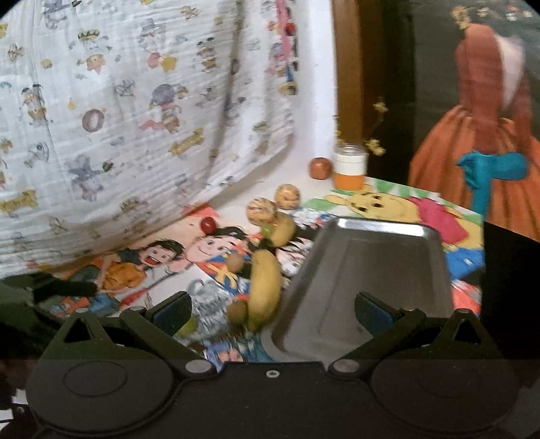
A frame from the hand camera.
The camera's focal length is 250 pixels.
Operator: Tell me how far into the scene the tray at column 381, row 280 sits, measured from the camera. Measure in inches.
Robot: Along the camera's viewing axis, the tray at column 381, row 280 is 12.2 in out.
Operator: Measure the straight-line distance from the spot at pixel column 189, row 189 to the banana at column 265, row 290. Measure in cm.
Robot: The 3D distance between the spot at pixel column 189, row 189 and the banana at column 265, row 290 comes to 26.9 cm.
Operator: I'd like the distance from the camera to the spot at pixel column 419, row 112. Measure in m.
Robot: The spot at pixel column 419, row 112 appears at a camera distance of 0.636 m.
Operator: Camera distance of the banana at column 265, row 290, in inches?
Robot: The range from the camera to the banana at column 265, row 290 is 10.4 in.
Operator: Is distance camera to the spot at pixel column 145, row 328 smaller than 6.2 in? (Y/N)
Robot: Y
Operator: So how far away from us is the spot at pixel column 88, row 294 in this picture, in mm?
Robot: The spot at pixel column 88, row 294 has a depth from the camera of 237 mm.
